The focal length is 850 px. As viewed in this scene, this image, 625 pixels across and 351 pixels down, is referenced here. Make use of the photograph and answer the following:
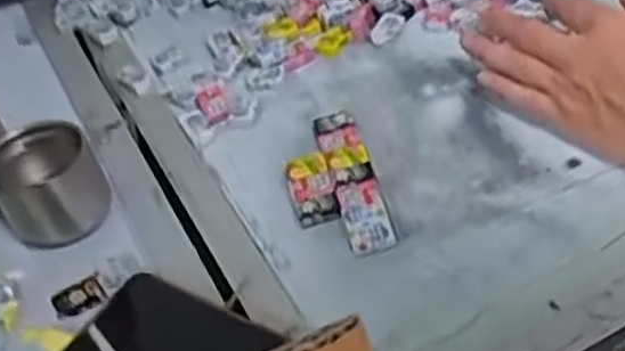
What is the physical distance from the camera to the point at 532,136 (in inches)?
21.12

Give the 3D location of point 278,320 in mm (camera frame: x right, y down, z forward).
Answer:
(-18, 80, 463)

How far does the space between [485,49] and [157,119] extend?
227 mm

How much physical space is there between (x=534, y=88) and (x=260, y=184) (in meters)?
0.184

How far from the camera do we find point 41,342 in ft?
1.552

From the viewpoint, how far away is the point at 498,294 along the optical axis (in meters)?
0.455

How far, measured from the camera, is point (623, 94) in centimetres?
48.7

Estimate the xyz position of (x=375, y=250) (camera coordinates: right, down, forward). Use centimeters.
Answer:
(3.7, 4.3, 48.7)

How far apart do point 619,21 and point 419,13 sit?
172 mm

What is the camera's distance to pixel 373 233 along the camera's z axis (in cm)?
48.7

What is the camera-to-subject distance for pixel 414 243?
1.606 ft

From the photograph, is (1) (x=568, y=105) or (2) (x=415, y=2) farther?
(2) (x=415, y=2)

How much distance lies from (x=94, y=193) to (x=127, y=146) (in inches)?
2.66

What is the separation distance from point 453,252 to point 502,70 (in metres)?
0.141

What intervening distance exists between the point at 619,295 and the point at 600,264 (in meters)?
0.024

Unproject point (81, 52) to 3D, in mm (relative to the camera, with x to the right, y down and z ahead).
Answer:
(-169, -89, 668)

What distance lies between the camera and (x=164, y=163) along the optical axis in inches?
22.47

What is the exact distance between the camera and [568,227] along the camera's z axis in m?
0.482

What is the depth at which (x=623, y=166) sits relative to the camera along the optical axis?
1.663 feet

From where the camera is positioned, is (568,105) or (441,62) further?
(441,62)
